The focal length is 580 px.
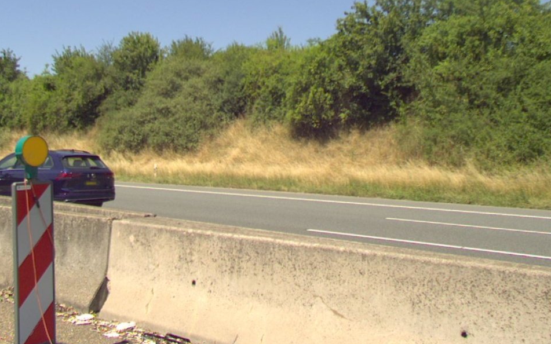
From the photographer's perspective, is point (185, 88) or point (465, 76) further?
point (185, 88)

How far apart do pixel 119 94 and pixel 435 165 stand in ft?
80.1

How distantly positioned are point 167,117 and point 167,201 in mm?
27031

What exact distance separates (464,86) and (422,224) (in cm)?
1356

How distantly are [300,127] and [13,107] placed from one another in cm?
3141

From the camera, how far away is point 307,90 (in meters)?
30.6

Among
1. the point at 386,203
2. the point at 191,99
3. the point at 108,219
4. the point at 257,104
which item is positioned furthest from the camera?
the point at 191,99

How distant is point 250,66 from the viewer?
3503 cm

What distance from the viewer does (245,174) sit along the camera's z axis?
26.7 meters

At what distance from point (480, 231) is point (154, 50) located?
3582 cm

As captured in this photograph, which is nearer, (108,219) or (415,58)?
(108,219)

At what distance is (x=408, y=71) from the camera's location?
2872cm

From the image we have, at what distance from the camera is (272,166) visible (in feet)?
98.6

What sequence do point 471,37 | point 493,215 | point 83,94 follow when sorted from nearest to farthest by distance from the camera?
point 493,215 < point 471,37 < point 83,94

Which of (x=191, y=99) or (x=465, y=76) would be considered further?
(x=191, y=99)

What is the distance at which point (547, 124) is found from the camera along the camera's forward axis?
22744mm

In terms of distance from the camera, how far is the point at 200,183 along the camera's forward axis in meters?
11.0

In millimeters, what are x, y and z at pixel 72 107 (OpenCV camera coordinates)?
(-16314, -4996, 44926)

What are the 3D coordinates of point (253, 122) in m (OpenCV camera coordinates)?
(-1.36, -2.86, 34.00)

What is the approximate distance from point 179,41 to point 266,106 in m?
11.4

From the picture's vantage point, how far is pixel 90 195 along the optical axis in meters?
11.5

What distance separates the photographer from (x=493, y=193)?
20.2 meters

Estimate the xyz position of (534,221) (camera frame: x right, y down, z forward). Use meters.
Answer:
(6.32, 1.15, 15.03)
